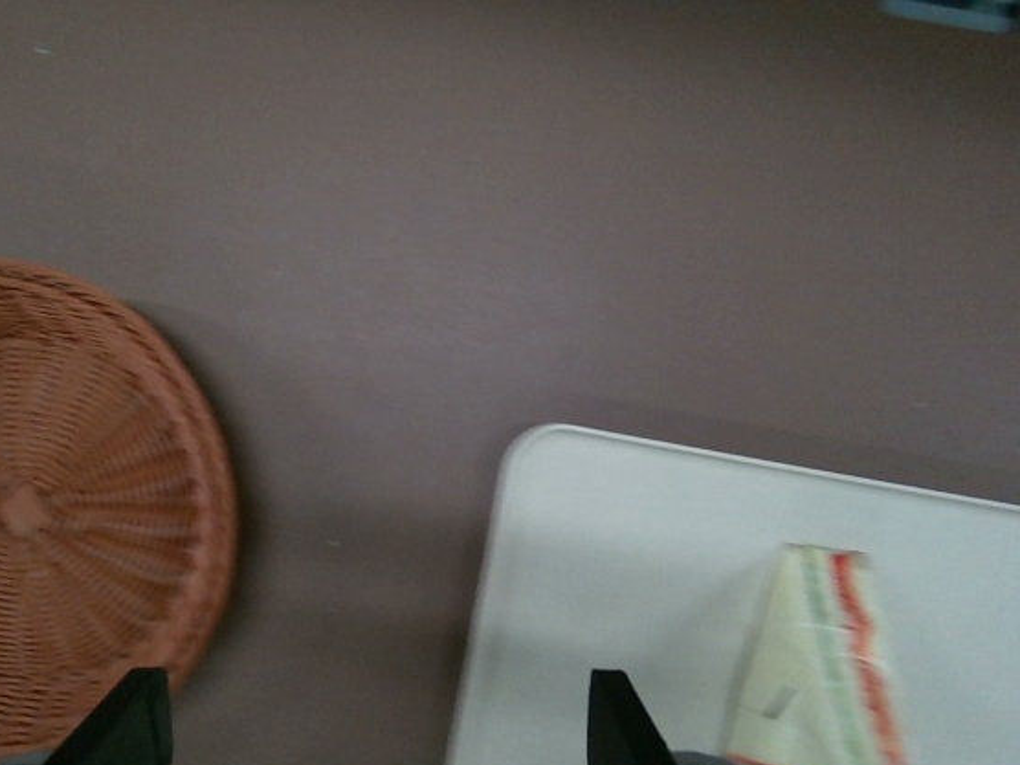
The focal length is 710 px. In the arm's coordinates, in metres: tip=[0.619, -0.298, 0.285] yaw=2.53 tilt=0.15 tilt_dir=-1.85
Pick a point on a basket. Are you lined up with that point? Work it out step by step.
Basket: at (43, 505)
Where the gripper would land: (438, 522)
Gap right in the image ≈ -0.245 m
Gap up in the image ≈ 0.013 m
Image right, in the arm's axes = (cos(yaw), sin(yaw)) = (cos(2.53), sin(2.53)) = (-0.819, 0.574)
Image up, in the arm's axes = (-sin(yaw), cos(yaw)) = (-0.574, -0.819)
Move = gap right * image right + gap up * image up = -0.245 * (-0.819, 0.574) + 0.013 * (-0.574, -0.819) = (0.193, -0.151) m
Target = tip + move = (0.619, -0.298) + (0.193, -0.151) = (0.812, -0.449) m
Length of the move = sqrt(0.193^2 + (-0.151)^2) = 0.245 m
Lined up (within 0.02 m)? 0.245 >= 0.02, so no
